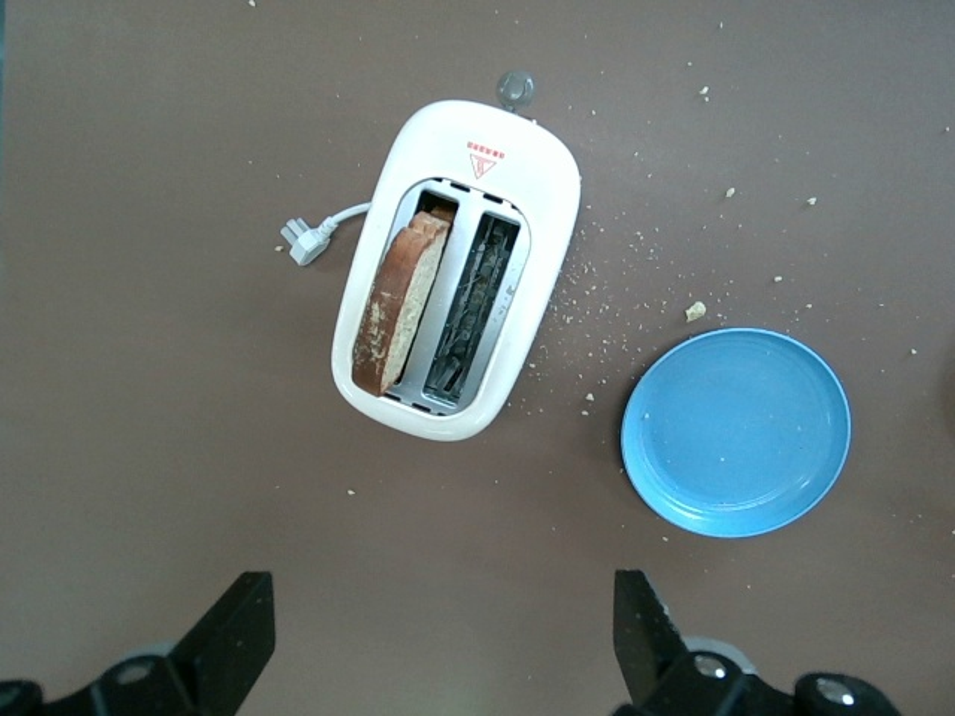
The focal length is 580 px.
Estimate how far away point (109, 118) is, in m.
0.535
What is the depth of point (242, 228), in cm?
54.4
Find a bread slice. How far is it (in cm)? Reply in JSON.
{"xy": [403, 284], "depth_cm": 30.5}
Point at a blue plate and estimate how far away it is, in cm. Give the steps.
Pixel: (737, 425)
Edge pixels: (622, 432), (849, 432)
Size in the image = 849 − 622 = 227 px
Physical size ≈ 19.6 cm
Distance from the camera = focal length × physical size ÷ size in the image = 580 × 19.6 ÷ 227 = 50.1 cm
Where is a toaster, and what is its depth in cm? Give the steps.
Pixel: (479, 163)
Edge pixels: (400, 430), (507, 110)
Size in the image = √((507 − 400)² + (430 − 110)²) = 337 px
Physical size ≈ 21.8 cm
Distance from the camera = focal length × physical size ÷ size in the image = 580 × 21.8 ÷ 337 = 37.5 cm
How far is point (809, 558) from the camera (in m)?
0.558
